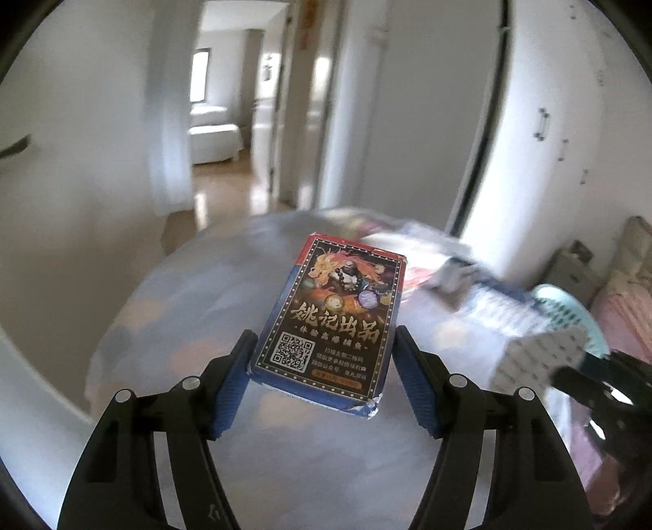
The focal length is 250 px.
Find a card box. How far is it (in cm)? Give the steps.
Pixel: (332, 322)
Endpoints: (275, 305), (394, 339)
Apparent size = sqrt((394 - 275)**2 + (339 - 305)**2) = 124 px
Real size ~ 5.8 cm
Depth = focal length * real size / apparent size = 250 * 5.8 / 124 = 11.7 cm
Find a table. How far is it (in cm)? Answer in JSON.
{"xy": [171, 310], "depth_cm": 23.3}
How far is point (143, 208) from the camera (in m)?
0.803
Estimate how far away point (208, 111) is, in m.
3.304
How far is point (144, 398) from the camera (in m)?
0.064
